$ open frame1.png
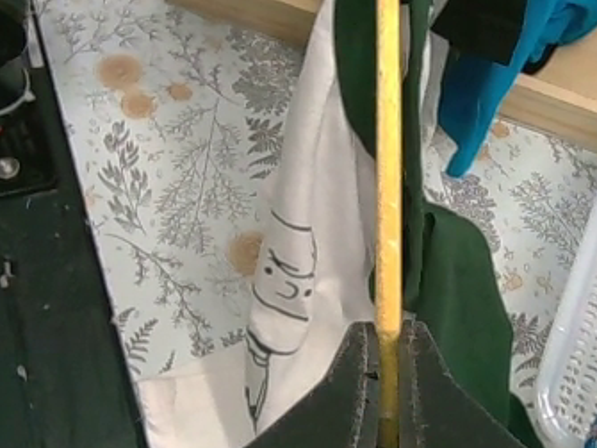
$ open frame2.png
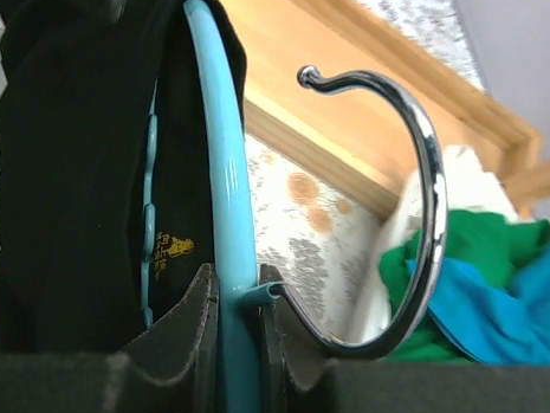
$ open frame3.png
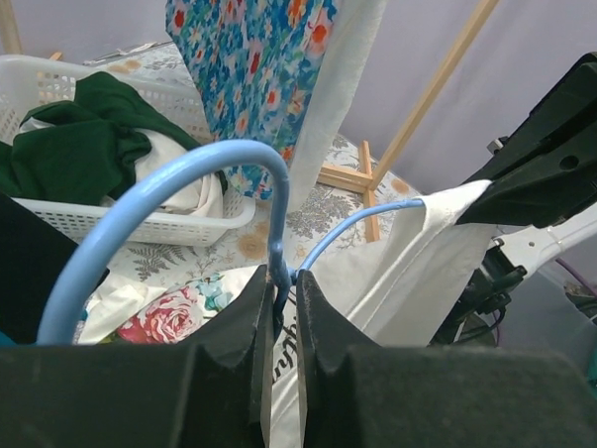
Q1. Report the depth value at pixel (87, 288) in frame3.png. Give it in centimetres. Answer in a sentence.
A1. The scene depth at pixel (87, 288) in frame3.png is 7 cm.

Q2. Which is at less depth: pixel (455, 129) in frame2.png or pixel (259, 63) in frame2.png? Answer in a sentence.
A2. Between pixel (259, 63) in frame2.png and pixel (455, 129) in frame2.png, the nearer to the camera turns out to be pixel (259, 63) in frame2.png.

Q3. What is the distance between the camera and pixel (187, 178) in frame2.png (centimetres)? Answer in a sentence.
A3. The picture puts pixel (187, 178) in frame2.png at a depth of 19 cm.

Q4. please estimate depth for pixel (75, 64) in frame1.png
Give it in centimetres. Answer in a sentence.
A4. The estimated depth of pixel (75, 64) in frame1.png from the camera is 66 cm.

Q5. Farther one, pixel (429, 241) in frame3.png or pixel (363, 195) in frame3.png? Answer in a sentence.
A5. Of pixel (429, 241) in frame3.png and pixel (363, 195) in frame3.png, the one farther from the camera is pixel (363, 195) in frame3.png.

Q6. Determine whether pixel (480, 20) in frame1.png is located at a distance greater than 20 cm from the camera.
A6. Yes.

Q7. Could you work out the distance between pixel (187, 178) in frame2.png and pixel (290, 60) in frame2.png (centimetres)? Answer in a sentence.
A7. From pixel (187, 178) in frame2.png to pixel (290, 60) in frame2.png it is 44 cm.

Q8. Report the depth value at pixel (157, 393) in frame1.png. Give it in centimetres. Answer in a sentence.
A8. The range from the camera to pixel (157, 393) in frame1.png is 52 cm.

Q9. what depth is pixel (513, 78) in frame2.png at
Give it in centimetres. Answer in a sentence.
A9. In camera coordinates, pixel (513, 78) in frame2.png has a depth of 74 cm.

